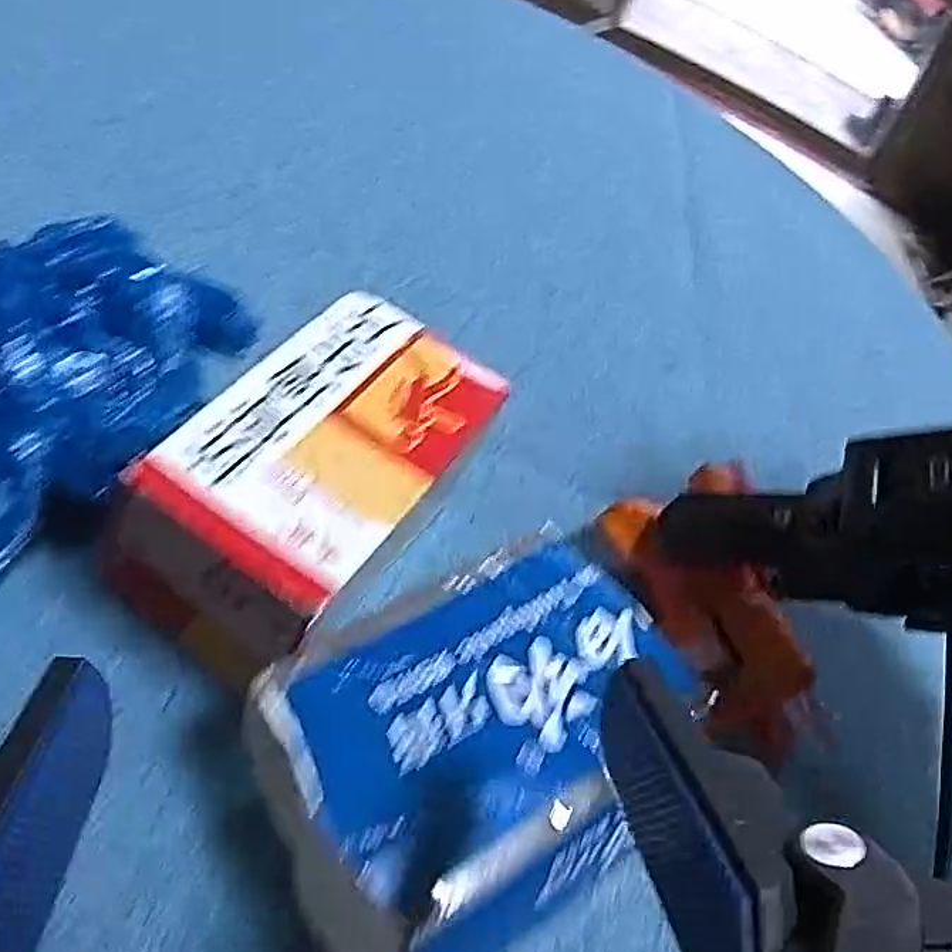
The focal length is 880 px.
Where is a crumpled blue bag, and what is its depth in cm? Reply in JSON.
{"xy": [12, 411], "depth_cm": 17.1}
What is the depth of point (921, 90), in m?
1.97
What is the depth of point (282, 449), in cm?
18.3
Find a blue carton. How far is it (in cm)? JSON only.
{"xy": [466, 752], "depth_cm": 15.1}
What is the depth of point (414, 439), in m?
0.19
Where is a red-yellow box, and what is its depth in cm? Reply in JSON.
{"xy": [317, 453], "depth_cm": 18.4}
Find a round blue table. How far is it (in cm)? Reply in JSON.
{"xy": [211, 112], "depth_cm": 35.6}
